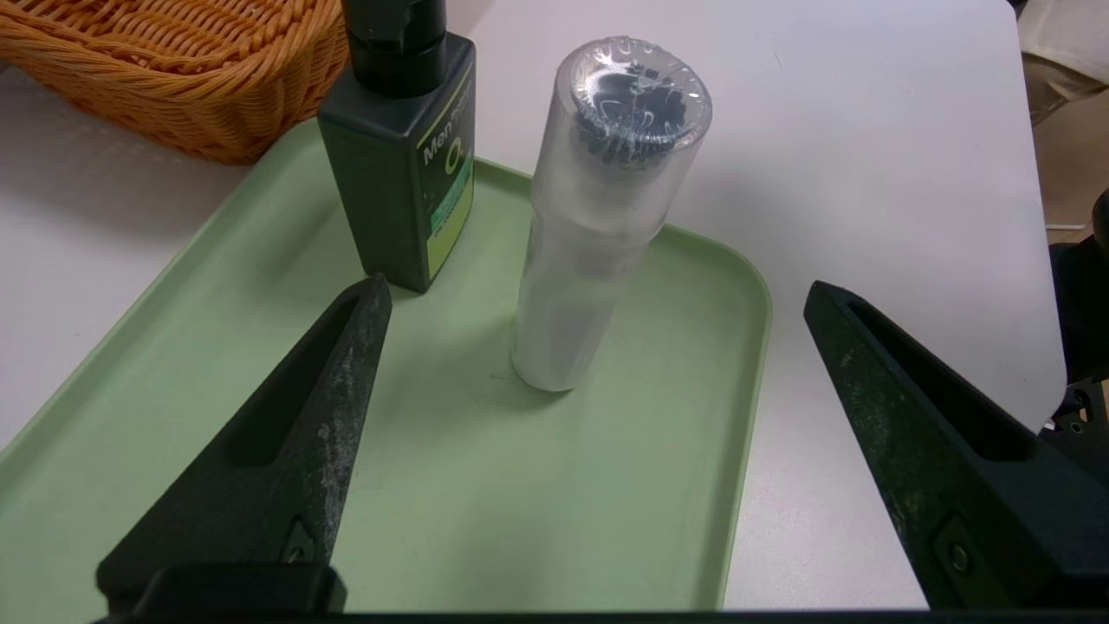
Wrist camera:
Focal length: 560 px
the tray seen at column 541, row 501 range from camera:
22.8 cm
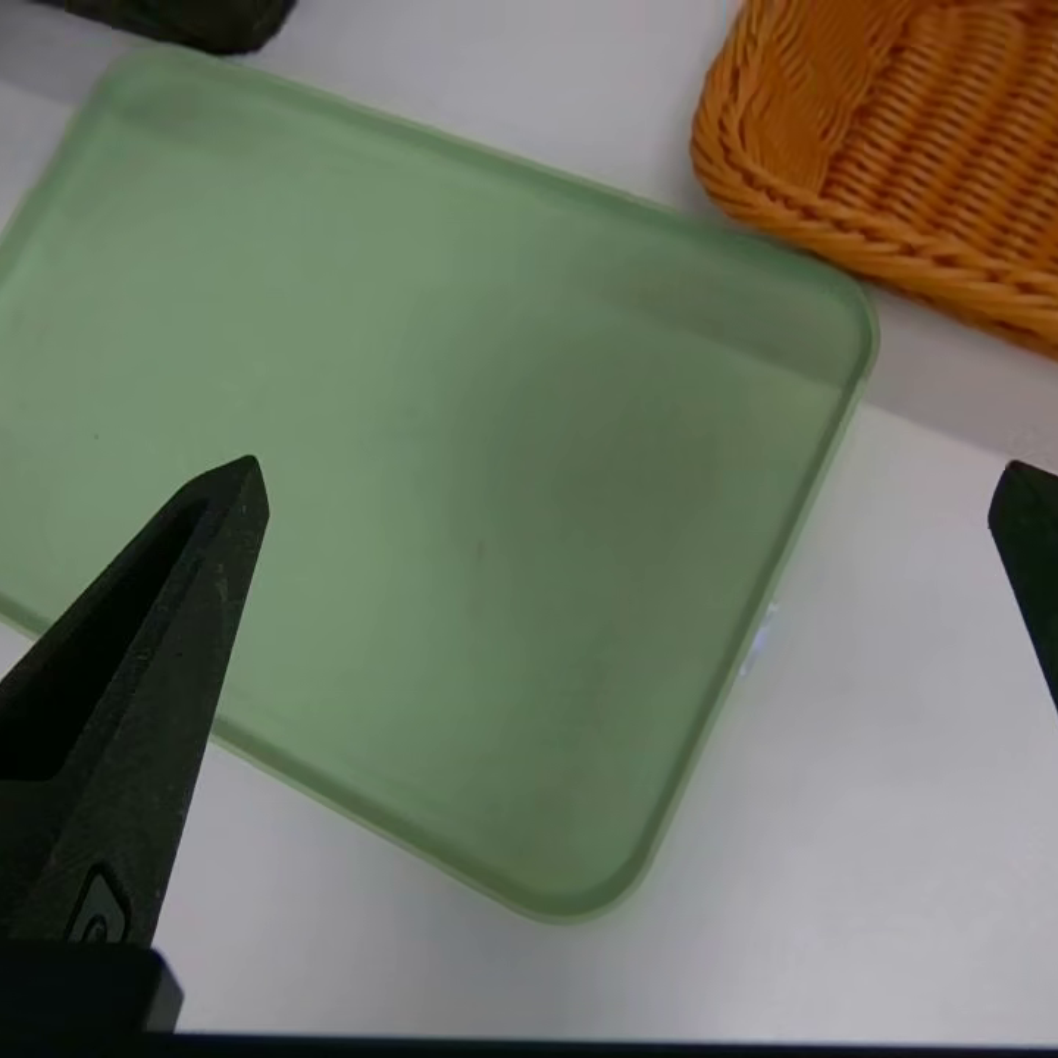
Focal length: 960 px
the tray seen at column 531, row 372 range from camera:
38.9 cm
